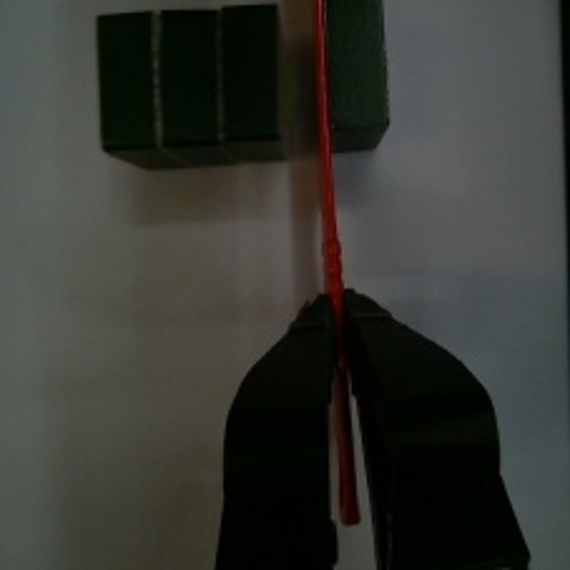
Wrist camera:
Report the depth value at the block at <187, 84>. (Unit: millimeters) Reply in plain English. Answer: The distance between the lens and the block at <187, 84> is 108 mm.
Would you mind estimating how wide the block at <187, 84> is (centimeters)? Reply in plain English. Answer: The block at <187, 84> is approximately 1.5 cm in width.
